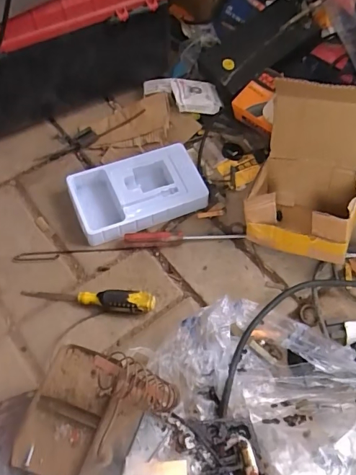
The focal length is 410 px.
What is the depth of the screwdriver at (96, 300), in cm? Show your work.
Opposite edges: (22, 295), (153, 295)
Physical span across the view ≈ 16.1 cm
Span in pixels = 153 - 22 = 131 px
Distance from the camera = focal length * physical span / span in pixels = 410 * 16.1 / 131 = 50.4 cm
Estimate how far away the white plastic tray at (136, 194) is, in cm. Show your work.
Opposite edges: (75, 213), (198, 170)
Physical span across the view ≈ 18.5 cm
Span in pixels = sqrt((198 - 75)^2 + (213 - 170)^2) = 130 px
Distance from the camera = focal length * physical span / span in pixels = 410 * 18.5 / 130 = 58.3 cm
